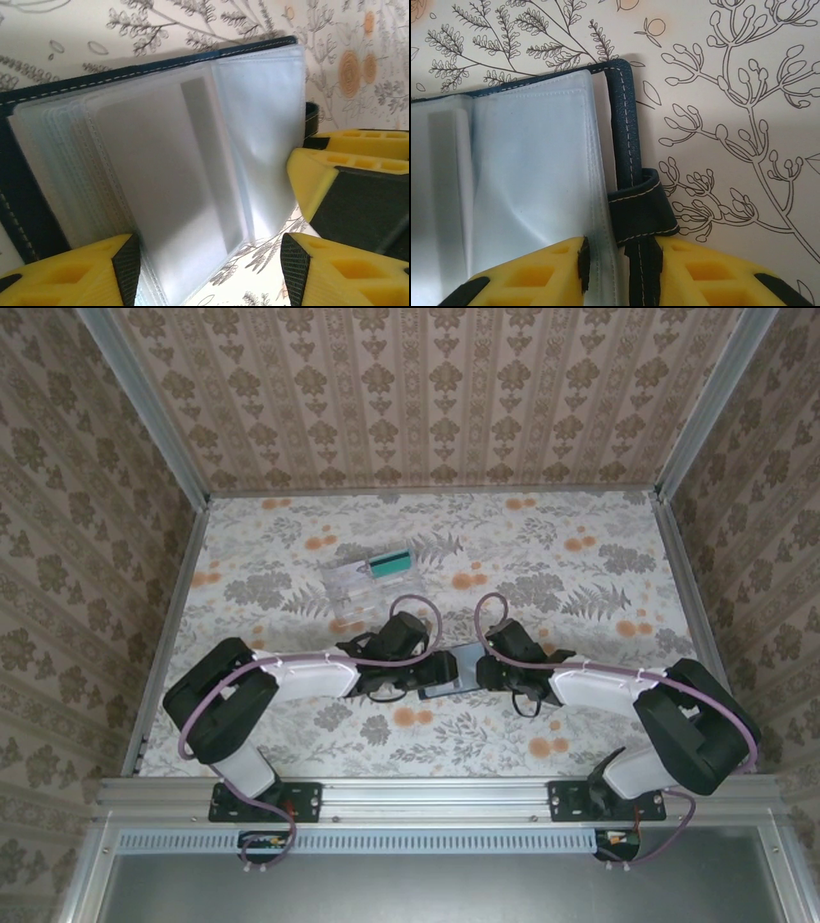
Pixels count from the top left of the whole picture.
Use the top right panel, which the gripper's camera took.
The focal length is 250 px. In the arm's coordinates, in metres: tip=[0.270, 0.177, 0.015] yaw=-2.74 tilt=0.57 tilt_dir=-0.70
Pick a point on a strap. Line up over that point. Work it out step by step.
Strap: at (644, 208)
Spot straight below the gripper: (620, 247)
Gap right in the image ~ 0.011 m
Gap up in the image ~ 0.016 m
Image right, in the arm's axes = (cos(yaw), sin(yaw)) = (cos(-2.74), sin(-2.74)) = (-0.920, -0.391)
Image up, in the arm's axes = (-sin(yaw), cos(yaw)) = (0.391, -0.920)
Move = gap right * image right + gap up * image up = 0.011 * (-0.920, -0.391) + 0.016 * (0.391, -0.920) = (-0.004, -0.019) m
New position = tip + move = (0.270, 0.177) + (-0.004, -0.019) = (0.266, 0.158) m
Length of the move = sqrt((-0.004)**2 + (-0.019)**2) = 0.019 m
Lined up to begin with (within 0.02 m)? 0.019 < 0.02, so yes
